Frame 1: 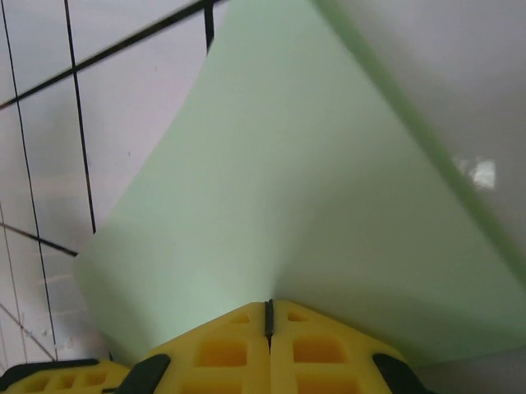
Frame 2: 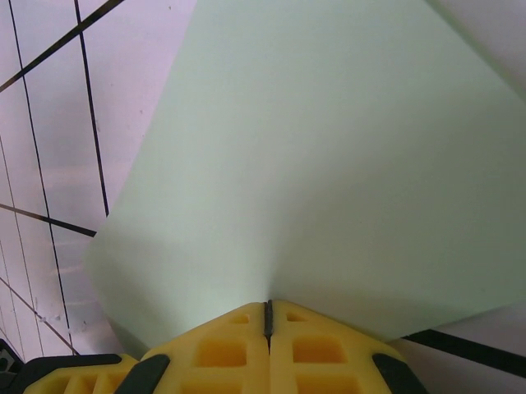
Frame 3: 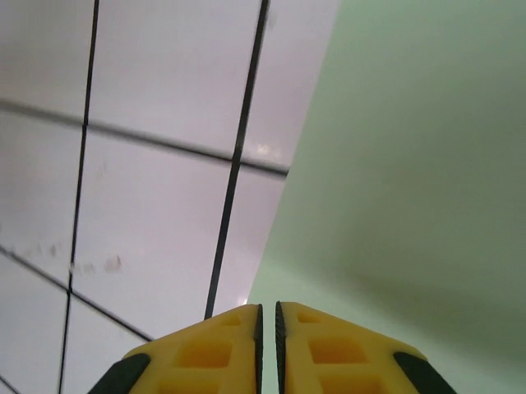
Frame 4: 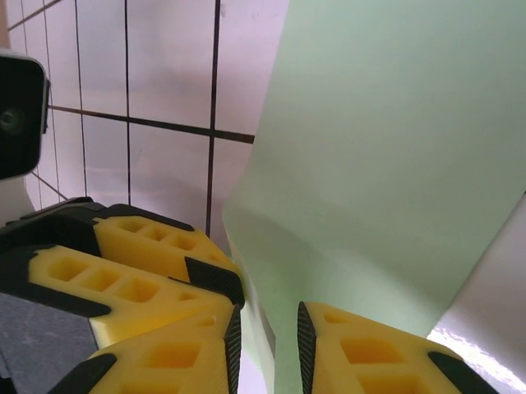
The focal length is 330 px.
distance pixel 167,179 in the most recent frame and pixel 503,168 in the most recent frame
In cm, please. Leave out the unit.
17.1
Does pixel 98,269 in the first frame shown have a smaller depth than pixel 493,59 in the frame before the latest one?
No
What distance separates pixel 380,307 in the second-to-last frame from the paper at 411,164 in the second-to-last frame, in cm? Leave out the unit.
5.0
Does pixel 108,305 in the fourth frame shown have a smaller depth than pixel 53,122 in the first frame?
Yes
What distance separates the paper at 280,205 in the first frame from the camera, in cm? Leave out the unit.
8.9
